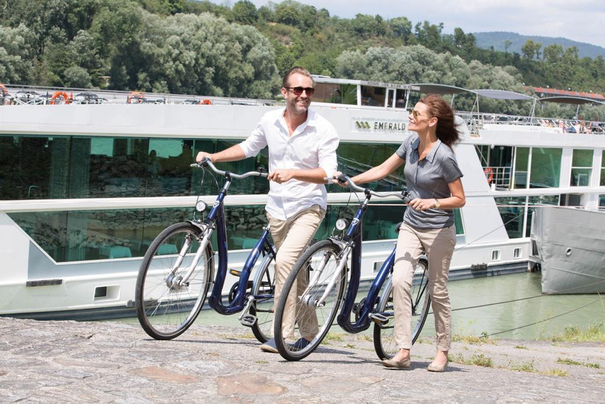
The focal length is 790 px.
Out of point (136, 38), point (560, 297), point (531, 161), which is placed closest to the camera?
point (560, 297)

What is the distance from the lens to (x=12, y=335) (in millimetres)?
4613

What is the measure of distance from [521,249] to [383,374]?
1405 cm

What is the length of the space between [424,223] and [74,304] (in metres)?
7.06

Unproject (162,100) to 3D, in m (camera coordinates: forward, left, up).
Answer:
(13.93, 2.47, 1.79)

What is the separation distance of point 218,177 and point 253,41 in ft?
167

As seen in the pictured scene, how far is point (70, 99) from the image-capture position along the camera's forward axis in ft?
38.5

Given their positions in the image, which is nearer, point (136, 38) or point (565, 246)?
point (565, 246)

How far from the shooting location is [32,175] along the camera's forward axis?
10.4 meters

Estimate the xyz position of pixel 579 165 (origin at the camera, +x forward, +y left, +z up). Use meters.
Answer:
(19.30, -6.75, 0.89)

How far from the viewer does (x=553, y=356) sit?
642 cm

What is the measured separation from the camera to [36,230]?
33.8 feet

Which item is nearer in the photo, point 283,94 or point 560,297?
point 283,94

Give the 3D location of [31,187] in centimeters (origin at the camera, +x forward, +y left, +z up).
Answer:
(1036, 355, 19)

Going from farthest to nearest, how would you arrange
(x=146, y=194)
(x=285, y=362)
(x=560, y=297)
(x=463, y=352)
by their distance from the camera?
(x=560, y=297)
(x=146, y=194)
(x=463, y=352)
(x=285, y=362)

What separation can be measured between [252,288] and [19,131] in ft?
21.0

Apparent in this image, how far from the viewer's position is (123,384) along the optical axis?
356 cm

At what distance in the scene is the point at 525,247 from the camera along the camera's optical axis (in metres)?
17.8

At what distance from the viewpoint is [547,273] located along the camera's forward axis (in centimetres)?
1532

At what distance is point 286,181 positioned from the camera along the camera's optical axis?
457 centimetres

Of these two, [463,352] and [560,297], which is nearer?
[463,352]

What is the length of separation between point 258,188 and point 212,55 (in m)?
44.6

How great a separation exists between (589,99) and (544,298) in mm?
10056
